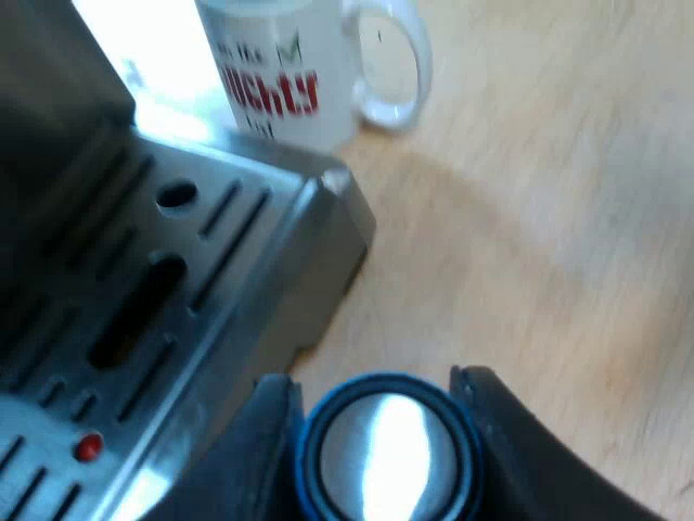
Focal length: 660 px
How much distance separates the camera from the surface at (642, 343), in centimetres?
About 29.4 cm from the camera.

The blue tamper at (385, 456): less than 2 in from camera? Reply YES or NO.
NO.

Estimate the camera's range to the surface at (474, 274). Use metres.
Depth: 0.325 m.

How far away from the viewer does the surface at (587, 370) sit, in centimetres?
The depth is 29.0 cm.

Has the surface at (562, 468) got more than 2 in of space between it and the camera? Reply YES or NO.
YES.

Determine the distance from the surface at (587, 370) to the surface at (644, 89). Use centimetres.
I get 18.7 cm.

